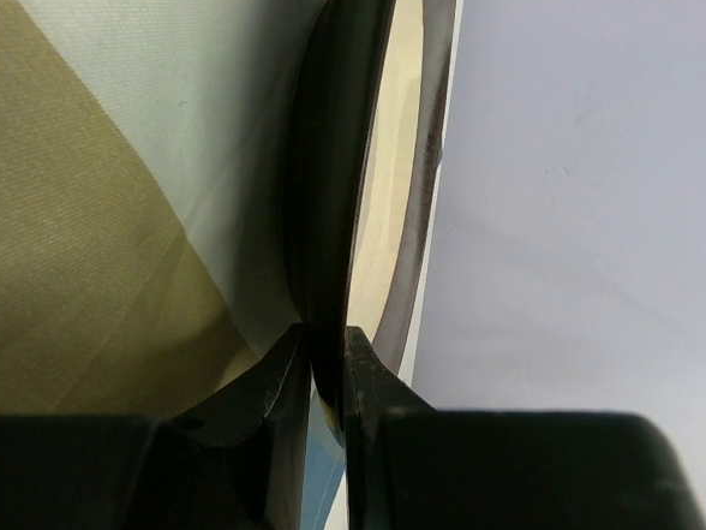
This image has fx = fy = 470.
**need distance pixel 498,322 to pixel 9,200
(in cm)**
62.1 centimetres.

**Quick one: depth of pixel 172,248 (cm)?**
10.0 centimetres.

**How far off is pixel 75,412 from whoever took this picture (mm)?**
82 millimetres.

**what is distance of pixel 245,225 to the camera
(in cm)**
12.9 centimetres.

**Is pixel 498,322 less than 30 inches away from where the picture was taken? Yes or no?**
Yes.

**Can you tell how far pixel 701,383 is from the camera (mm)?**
571 millimetres.

